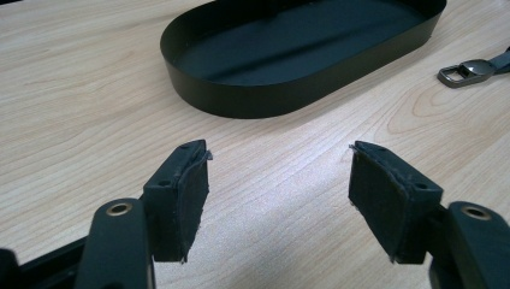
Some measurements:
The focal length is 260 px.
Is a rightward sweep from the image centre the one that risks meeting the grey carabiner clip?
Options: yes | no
yes
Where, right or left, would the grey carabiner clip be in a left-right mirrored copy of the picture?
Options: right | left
left
